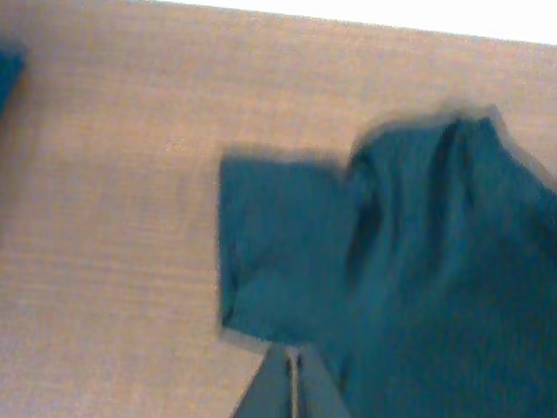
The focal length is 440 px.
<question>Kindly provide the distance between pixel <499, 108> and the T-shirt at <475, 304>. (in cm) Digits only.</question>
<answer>16.5</answer>
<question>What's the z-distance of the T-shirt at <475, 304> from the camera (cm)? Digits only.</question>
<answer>30.7</answer>
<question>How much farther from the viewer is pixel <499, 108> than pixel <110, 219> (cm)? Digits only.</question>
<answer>4.8</answer>
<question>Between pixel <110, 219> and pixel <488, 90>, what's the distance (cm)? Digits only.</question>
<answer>31.5</answer>
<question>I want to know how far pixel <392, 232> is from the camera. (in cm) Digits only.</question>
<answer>31.9</answer>
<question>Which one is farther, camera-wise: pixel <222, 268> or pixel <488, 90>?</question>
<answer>pixel <488, 90></answer>
